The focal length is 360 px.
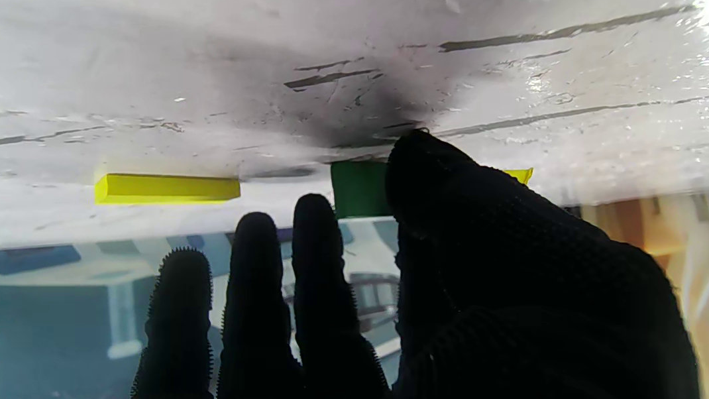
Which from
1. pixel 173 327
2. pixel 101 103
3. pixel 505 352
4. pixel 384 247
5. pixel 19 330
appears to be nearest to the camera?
pixel 505 352

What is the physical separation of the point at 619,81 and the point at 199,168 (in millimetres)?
112

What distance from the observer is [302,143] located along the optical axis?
4.03 inches

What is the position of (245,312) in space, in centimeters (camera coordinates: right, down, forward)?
(-3.1, 3.2, 10.3)

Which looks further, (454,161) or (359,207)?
(359,207)

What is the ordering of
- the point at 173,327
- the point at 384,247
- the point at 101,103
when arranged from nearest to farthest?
1. the point at 101,103
2. the point at 173,327
3. the point at 384,247

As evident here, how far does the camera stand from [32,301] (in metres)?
0.453

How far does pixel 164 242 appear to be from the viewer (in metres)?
0.542

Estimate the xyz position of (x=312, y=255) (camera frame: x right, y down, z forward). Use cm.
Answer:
(-1.3, 1.7, 11.2)

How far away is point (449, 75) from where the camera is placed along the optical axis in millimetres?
66

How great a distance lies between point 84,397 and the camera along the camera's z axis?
0.443m

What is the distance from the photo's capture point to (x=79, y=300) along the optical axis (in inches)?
18.76

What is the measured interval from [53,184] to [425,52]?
0.127 m

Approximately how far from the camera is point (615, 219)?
1.179 m

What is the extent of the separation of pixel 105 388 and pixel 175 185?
486 mm

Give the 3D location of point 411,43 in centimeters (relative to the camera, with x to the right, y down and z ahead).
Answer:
(0.9, -2.4, 5.5)

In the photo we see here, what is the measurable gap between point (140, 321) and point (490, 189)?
0.565 metres

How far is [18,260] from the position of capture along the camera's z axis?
0.463m

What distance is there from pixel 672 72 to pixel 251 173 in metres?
0.118

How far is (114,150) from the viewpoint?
92 millimetres

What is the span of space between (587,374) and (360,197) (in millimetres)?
86

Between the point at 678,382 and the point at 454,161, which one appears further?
the point at 454,161

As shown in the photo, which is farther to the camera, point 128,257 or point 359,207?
point 128,257
